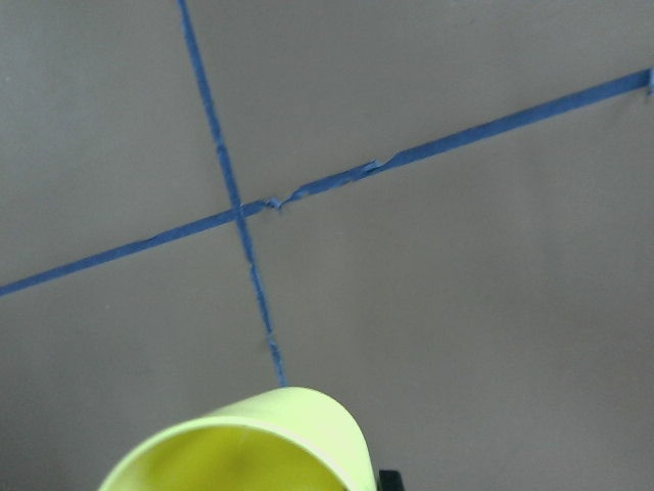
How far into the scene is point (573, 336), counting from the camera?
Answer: 31.8cm
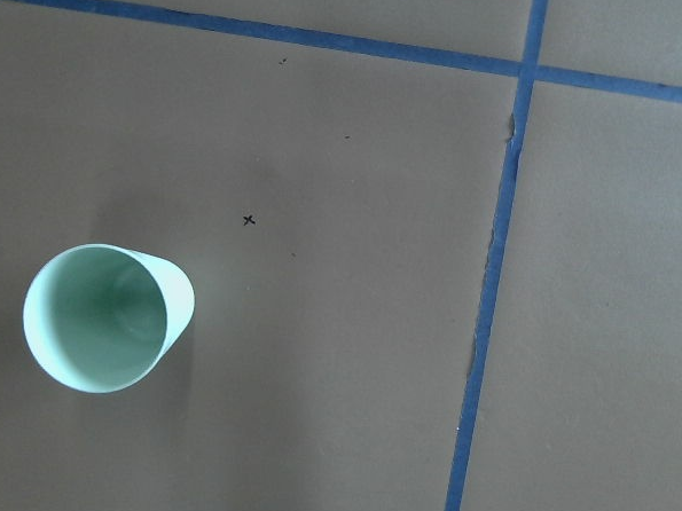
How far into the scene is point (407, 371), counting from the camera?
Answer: 35.3cm
